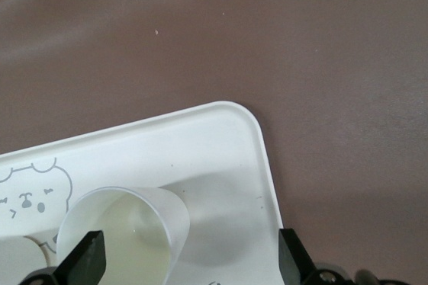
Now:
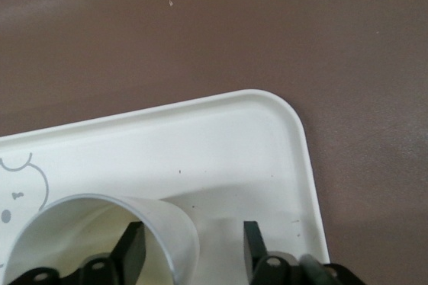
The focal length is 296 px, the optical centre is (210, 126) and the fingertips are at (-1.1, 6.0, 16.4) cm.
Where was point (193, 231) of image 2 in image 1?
[184, 208]
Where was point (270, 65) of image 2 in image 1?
[236, 80]
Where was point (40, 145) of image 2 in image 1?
[62, 152]
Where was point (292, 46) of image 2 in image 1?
[252, 63]
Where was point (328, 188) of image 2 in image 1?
[282, 171]
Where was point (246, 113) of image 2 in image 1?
[219, 118]
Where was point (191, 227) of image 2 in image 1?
[182, 206]
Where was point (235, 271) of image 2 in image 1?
[217, 236]
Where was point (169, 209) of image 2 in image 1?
[166, 194]
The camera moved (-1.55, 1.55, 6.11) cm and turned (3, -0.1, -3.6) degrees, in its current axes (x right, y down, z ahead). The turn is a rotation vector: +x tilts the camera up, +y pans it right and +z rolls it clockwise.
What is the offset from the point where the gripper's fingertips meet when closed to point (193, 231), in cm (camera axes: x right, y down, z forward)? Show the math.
In image 1: (184, 208)
Lens distortion: small
Corrected for the turn = (184, 208) rotated by (-3, 0.1, 3.6) degrees = (178, 223)
Shift in x = 178 - 193 = -15 px
Pixels from centre = 178 - 210 = -32 px
Depth = (focal length * move right - pixels from centre * move ahead) / shift = (296 * (-1.55) - (-32) * 6.11) / (-15) = (-458.8 - (-195.52)) / (-15) = -263.28 / (-15) = 17.6 cm
Right of the camera = (x - centre x) * depth / focal length = (193 - 210) * 17.6 / 296 = -1.0 cm
Down from the camera = (y - centre y) * depth / focal length = (231 - 126) * 17.6 / 296 = 6.2 cm
Offset = (right, down, depth) - fingertips = (-1.0, 6.2, 17.6) - (-1.1, 6.0, 16.4) = (0.1, 0.2, 1.2) cm
Is that point where the fingertips would close? maybe
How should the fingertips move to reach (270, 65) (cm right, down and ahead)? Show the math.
In image 1: (236, 80)
Lens distortion: small
Corrected for the turn = (236, 80) rotated by (-3, 0.1, 3.6) degrees = (239, 97)
Shift in y = 97 - 65 = 32 px
Pixels from centre = 97 - 126 = -29 px
Depth = (focal length * move down - pixels from centre * move ahead) / shift = (296 * 1.55 - (-29) * 6.11) / 32 = (458.8 - (-177.19)) / 32 = 635.99 / 32 = 19.9 cm
Right of the camera = (x - centre x) * depth / focal length = (270 - 210) * 19.9 / 296 = 4.0 cm
Down from the camera = (y - centre y) * depth / focal length = (65 - 126) * 19.9 / 296 = -4.1 cm
Offset = (right, down, depth) - fingertips = (4.0, -4.1, 19.9) - (-1.1, 6.0, 16.4) = (5.1, -10.1, 3.5) cm
Is that point where the fingertips would close? no
